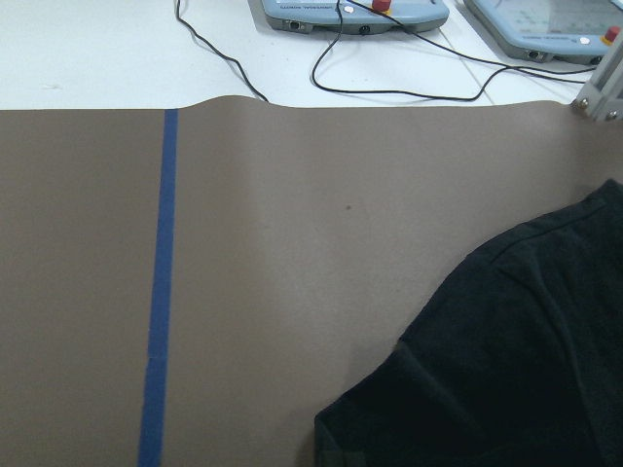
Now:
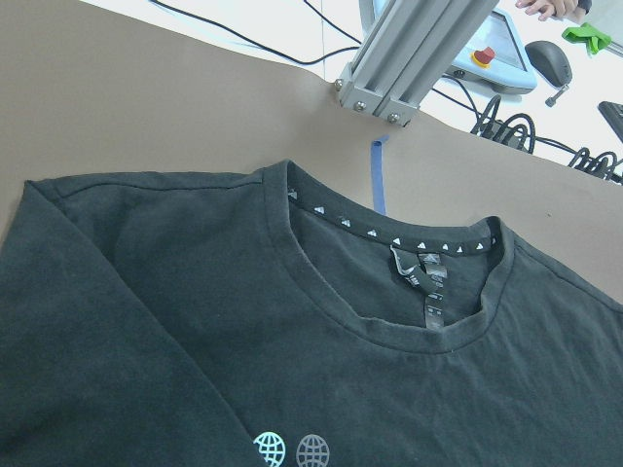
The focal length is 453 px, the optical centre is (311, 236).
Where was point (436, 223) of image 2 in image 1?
out of view
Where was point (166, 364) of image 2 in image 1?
out of view
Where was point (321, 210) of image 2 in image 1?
out of view
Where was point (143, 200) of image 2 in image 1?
[538, 246]
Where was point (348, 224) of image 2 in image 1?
out of view
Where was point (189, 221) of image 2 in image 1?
[578, 252]
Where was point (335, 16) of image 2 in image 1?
[467, 49]
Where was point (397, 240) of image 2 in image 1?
out of view
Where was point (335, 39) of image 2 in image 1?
[480, 69]
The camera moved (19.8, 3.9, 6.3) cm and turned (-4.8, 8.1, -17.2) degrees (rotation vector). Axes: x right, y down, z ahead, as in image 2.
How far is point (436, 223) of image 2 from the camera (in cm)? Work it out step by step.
Same point in image 1: out of view, so can't triangulate
Estimated depth ≈ 35.4 cm
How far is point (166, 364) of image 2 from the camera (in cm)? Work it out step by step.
Same point in image 1: out of view, so can't triangulate
Estimated depth ≈ 21.2 cm
